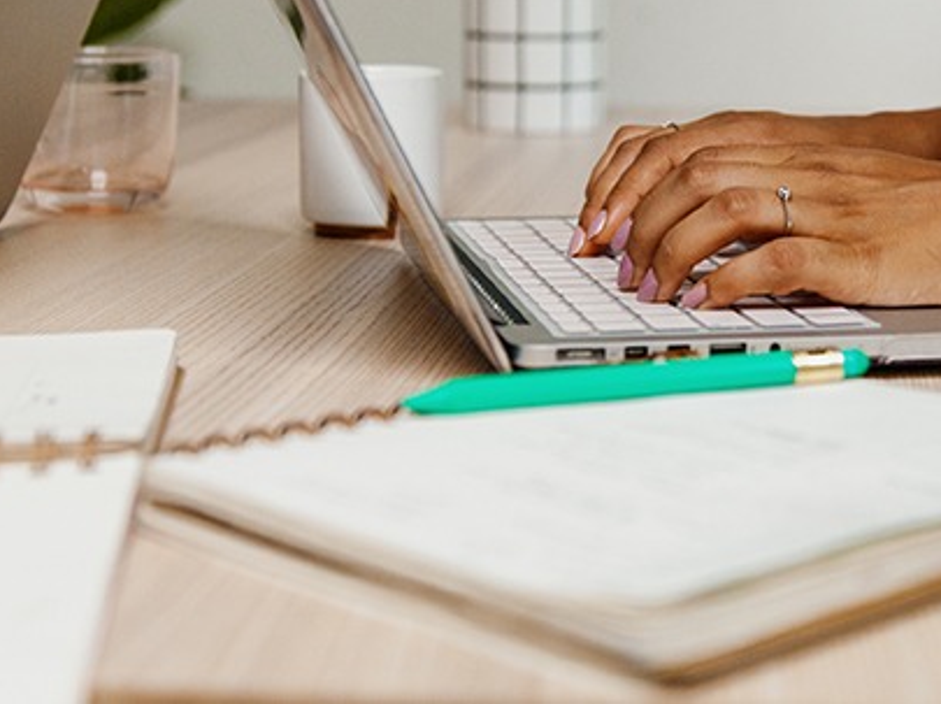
Of the teal pen at (637, 382) and the spiral notebook at (670, 512), the shallower in depth is the spiral notebook.
